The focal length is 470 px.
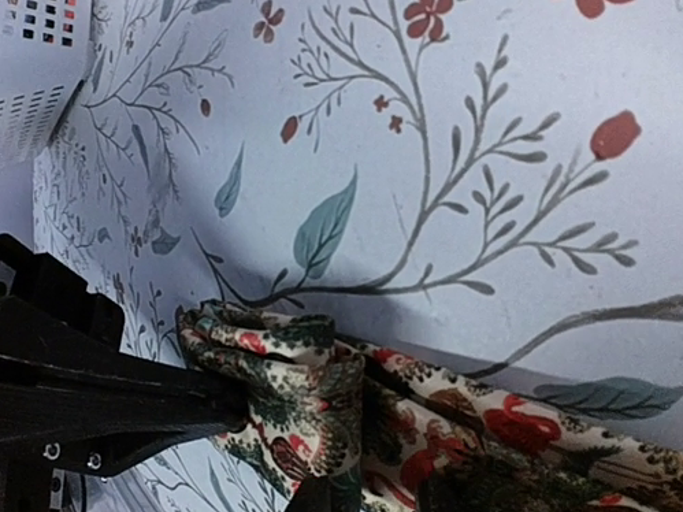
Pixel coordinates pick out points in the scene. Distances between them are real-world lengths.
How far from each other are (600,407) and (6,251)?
185mm

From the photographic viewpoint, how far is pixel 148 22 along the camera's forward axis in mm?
191

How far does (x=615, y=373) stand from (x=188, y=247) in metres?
0.149

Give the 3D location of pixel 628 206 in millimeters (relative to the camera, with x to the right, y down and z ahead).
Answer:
(46, -8, 65)

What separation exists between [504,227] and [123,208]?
201 mm

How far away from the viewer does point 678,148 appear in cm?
5.8

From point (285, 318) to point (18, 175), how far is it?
552mm

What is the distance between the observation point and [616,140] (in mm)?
65

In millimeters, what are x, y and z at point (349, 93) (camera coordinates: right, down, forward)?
(2, -38, 106)

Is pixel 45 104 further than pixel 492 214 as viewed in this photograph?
Yes

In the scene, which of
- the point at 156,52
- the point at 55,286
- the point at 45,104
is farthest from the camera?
the point at 45,104

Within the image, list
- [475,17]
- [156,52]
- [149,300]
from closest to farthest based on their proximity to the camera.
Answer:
[475,17] < [156,52] < [149,300]

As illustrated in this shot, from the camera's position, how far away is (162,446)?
135mm

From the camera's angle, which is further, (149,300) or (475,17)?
(149,300)

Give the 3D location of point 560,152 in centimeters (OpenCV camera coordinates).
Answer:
(3.8, -1.8, 7.3)

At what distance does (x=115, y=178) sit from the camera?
0.760 feet

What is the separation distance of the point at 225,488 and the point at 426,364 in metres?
0.134

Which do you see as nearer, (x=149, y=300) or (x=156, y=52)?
(x=156, y=52)

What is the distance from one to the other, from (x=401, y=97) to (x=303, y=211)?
0.136 feet

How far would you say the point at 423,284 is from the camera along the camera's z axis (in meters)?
0.097

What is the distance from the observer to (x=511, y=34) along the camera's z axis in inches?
2.99

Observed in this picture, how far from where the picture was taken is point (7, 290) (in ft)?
0.456

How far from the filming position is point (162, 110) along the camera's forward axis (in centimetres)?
18.1
